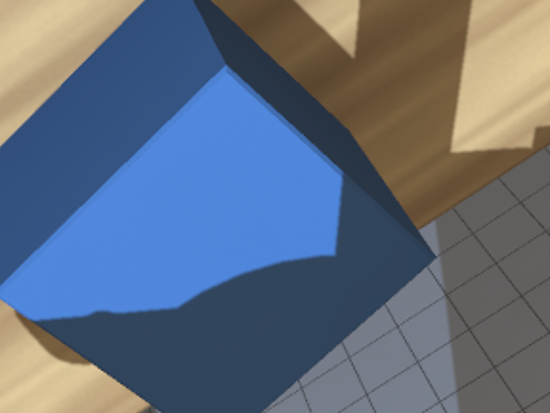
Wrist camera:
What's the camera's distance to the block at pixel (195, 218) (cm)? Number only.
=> 11.4
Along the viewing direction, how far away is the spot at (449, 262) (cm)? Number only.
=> 67.7
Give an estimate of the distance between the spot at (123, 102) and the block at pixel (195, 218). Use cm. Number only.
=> 1.7
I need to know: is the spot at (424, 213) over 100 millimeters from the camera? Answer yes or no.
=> yes
